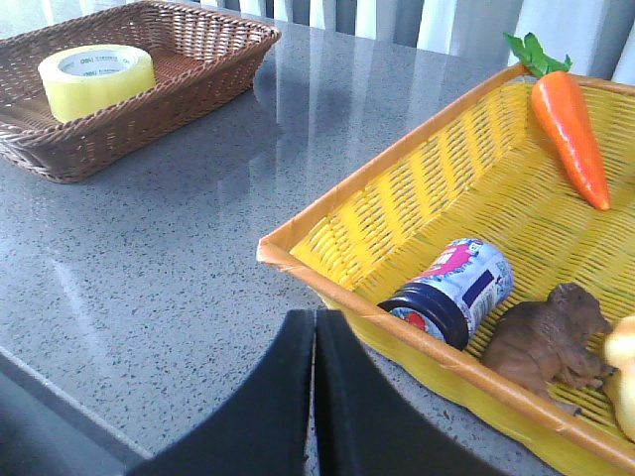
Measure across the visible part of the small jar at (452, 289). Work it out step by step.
True size ≈ 4.1 cm
Edges: (428, 269), (485, 317)
Size in the image = √((485 - 428)² + (317 - 269)²) = 75 px
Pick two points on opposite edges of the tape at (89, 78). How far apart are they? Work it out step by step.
True size ≈ 11.1 cm
Edges: (46, 92), (150, 57)
Size in the image = √((150 - 46)² + (92 - 57)²) = 110 px
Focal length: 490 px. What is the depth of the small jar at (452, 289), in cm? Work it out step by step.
Distance from the camera = focal length × true size / size in the image = 490 × 4.1 / 75 = 26.8 cm
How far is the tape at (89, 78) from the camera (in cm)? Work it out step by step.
Distance from the camera = focal length × true size / size in the image = 490 × 11.1 / 110 = 49.4 cm
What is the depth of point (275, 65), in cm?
68.9
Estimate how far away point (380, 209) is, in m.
0.350
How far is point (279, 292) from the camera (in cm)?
35.0
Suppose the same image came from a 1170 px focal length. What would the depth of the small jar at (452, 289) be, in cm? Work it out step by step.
Distance from the camera = focal length × true size / size in the image = 1170 × 4.1 / 75 = 64.0 cm
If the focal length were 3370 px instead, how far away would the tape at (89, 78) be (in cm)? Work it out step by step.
Distance from the camera = focal length × true size / size in the image = 3370 × 11.1 / 110 = 340.1 cm
